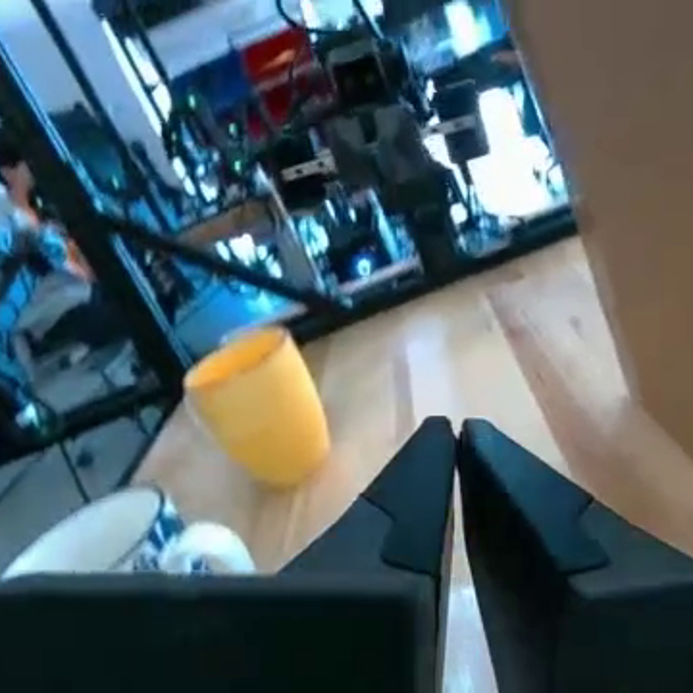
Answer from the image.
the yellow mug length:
124 mm
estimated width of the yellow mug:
82 mm
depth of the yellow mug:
440 mm
